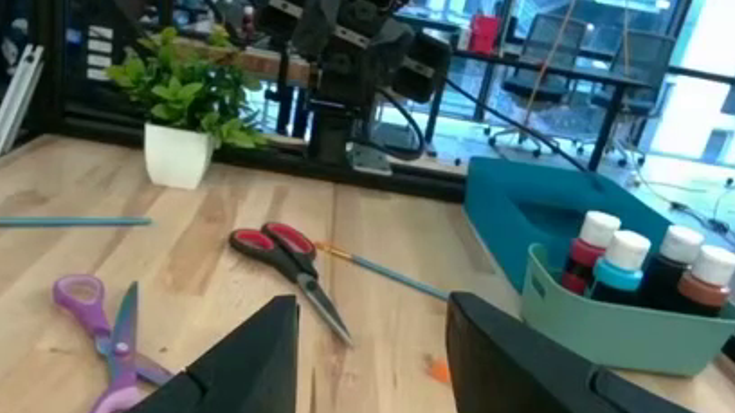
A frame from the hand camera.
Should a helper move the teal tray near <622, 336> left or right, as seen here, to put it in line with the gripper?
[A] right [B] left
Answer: B
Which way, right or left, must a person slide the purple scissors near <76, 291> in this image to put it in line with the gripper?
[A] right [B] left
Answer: A
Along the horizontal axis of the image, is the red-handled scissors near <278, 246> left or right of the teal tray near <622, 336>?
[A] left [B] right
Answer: A
